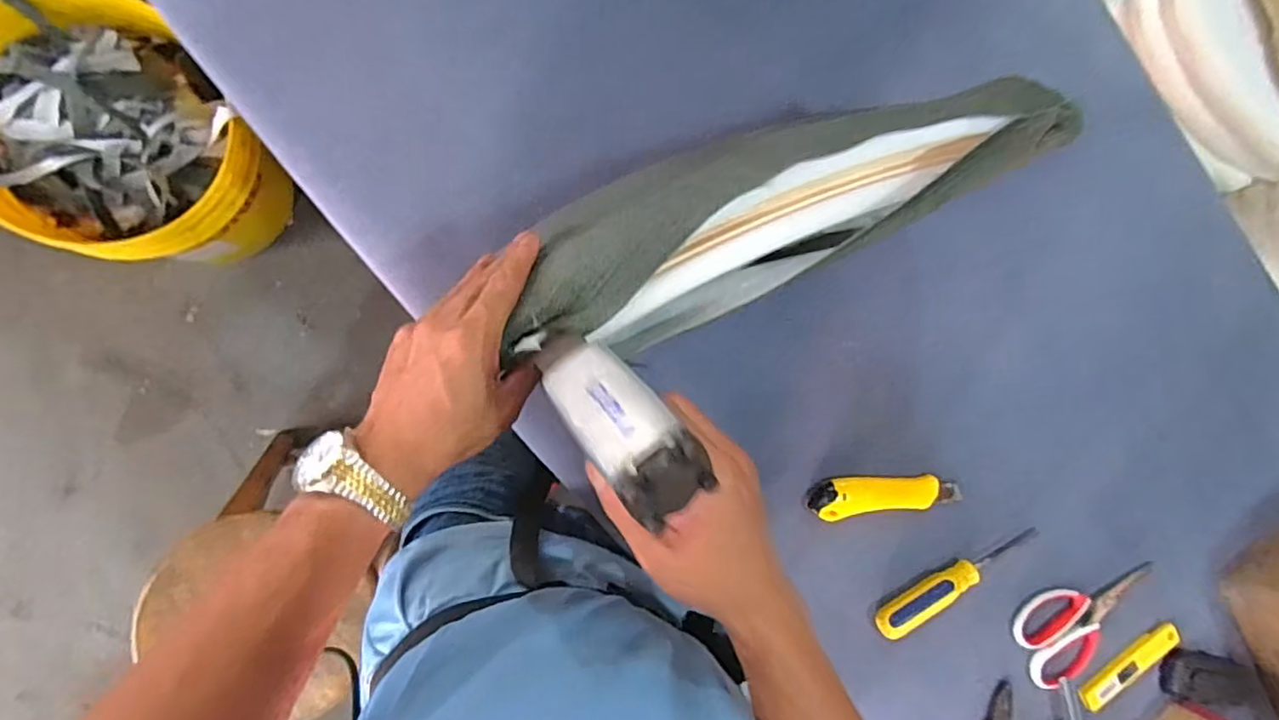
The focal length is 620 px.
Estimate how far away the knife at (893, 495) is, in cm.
61.8
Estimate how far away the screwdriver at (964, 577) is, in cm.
62.9
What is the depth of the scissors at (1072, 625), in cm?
67.8
